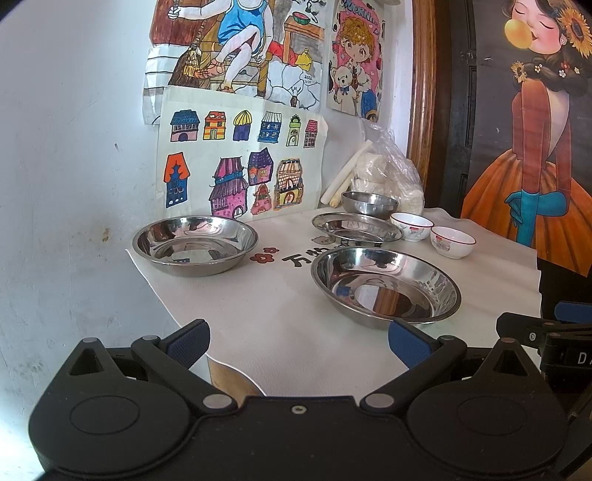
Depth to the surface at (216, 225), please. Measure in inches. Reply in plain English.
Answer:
In this image, the depth of the surface at (216, 225) is roughly 16.0 inches.
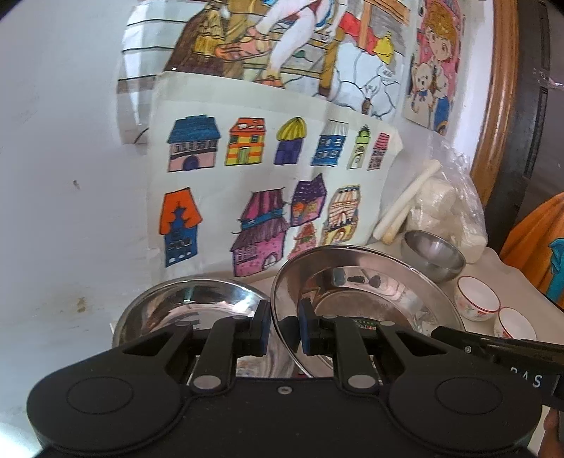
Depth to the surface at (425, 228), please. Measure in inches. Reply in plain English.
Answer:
In this image, the depth of the surface at (425, 228) is roughly 18.4 inches.
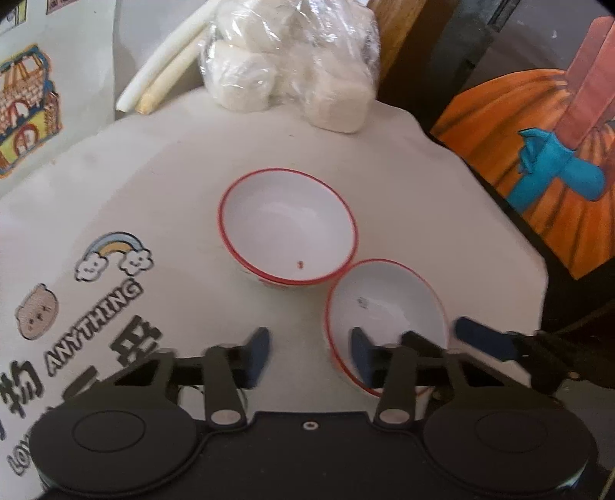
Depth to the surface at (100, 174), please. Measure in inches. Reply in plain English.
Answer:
In this image, the depth of the surface at (100, 174) is roughly 7.3 inches.
